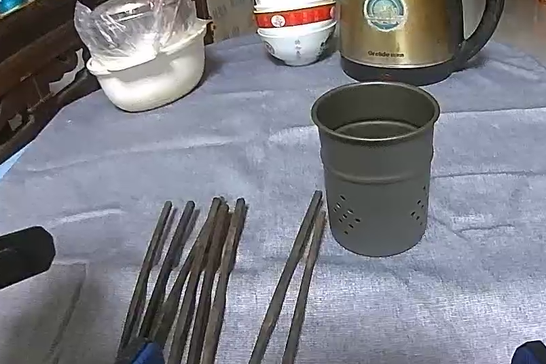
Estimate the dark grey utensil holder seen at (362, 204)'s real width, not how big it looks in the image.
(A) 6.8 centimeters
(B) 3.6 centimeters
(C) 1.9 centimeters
A

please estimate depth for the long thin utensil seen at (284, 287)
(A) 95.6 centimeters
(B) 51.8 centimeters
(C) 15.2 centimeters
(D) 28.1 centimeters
D

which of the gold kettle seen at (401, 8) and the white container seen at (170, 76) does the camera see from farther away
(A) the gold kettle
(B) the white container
B

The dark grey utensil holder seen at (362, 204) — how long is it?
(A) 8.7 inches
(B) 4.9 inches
B

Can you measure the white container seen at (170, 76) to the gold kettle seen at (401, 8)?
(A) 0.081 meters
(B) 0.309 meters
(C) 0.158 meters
B

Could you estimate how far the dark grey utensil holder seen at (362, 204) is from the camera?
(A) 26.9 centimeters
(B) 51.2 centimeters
A

